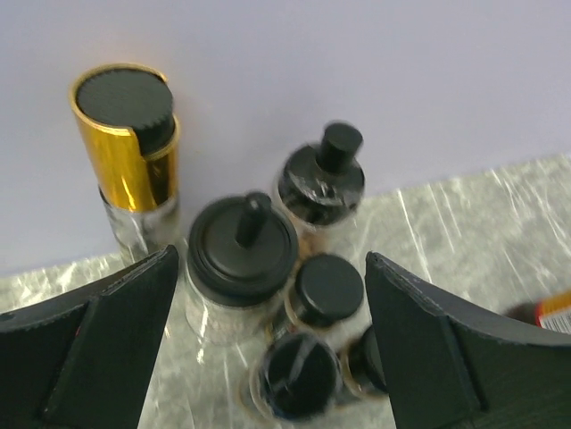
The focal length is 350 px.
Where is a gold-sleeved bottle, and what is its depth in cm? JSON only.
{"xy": [126, 134], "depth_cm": 13.6}
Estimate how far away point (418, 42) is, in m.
0.222
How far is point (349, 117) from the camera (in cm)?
26.1
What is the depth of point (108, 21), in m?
0.145
